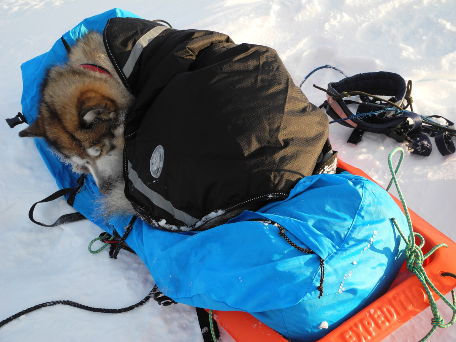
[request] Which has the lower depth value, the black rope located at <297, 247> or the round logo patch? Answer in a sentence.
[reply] Of the black rope located at <297, 247> and the round logo patch, the camera is closer to the black rope.
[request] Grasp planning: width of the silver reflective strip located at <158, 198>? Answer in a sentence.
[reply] The span of the silver reflective strip located at <158, 198> from edge to edge is 2.7 centimeters.
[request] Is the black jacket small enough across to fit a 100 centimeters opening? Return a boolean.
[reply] true
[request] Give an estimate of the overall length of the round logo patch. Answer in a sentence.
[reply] In the real world, the longest dimension of the round logo patch is about 7.7 centimeters.
